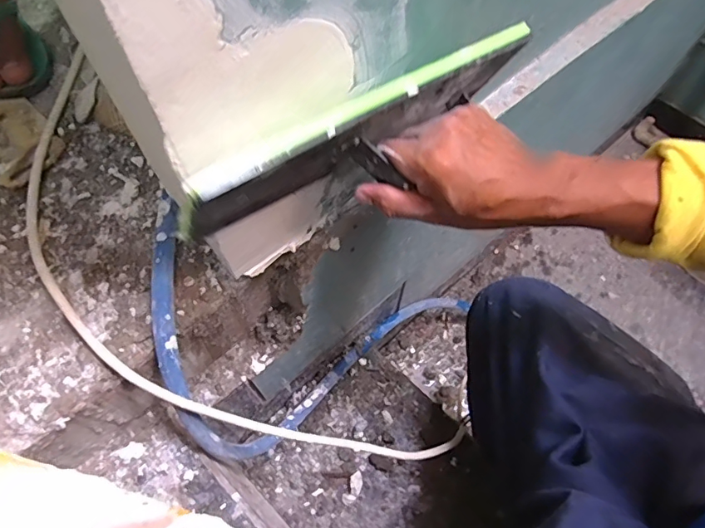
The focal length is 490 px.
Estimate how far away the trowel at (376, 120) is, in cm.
36.0
